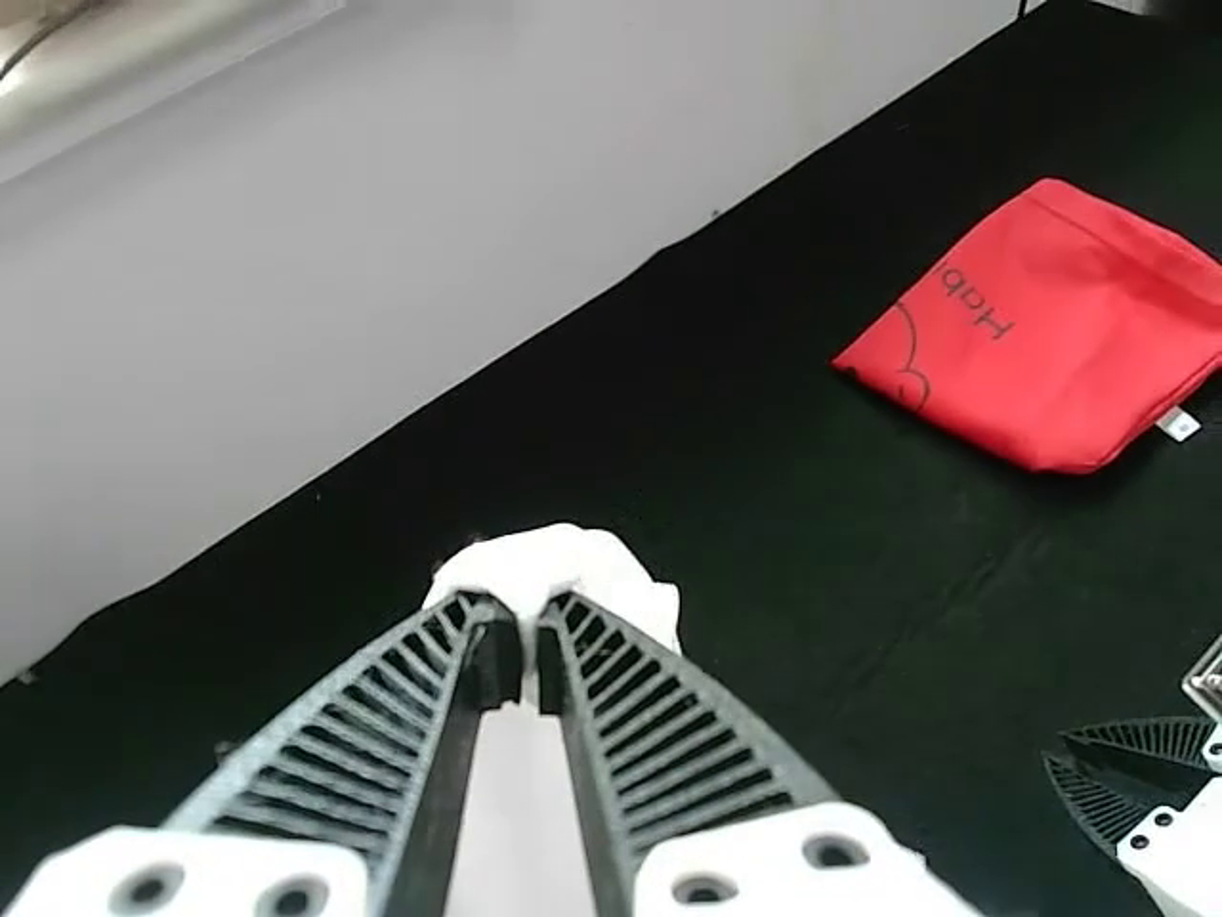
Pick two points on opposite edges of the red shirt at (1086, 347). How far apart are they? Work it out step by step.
Actual size ≈ 17.2 cm
Endpoints: (937, 261), (1180, 402)
Size in the image = sqrt((1180 - 937)^2 + (402 - 261)^2) = 281 px
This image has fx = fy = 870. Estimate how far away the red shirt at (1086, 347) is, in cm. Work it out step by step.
Depth = focal length * actual size / size in the image = 870 * 17.2 / 281 = 53.3 cm
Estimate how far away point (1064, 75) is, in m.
0.74
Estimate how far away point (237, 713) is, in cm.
49.3
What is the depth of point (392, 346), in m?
0.60
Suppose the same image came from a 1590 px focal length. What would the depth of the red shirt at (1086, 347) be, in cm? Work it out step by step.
Depth = focal length * actual size / size in the image = 1590 * 17.2 / 281 = 97.3 cm
